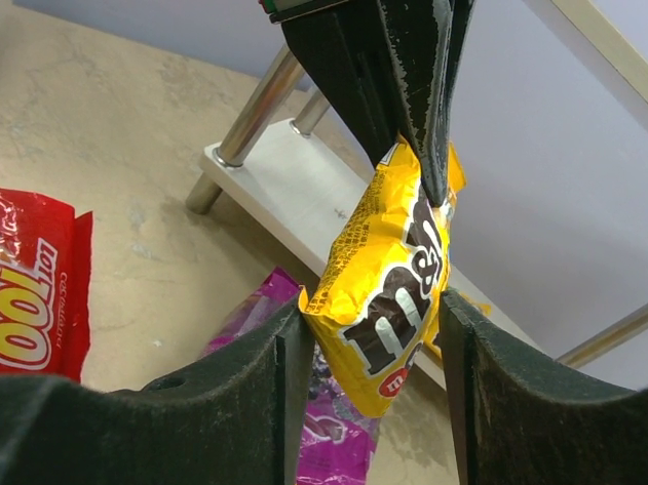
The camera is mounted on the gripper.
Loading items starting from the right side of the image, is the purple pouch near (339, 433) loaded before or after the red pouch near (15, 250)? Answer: Before
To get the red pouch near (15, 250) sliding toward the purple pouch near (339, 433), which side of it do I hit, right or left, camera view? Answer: Left
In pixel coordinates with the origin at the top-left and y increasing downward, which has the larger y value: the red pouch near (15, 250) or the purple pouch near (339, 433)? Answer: The purple pouch
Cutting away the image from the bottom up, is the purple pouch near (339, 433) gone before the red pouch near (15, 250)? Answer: Yes
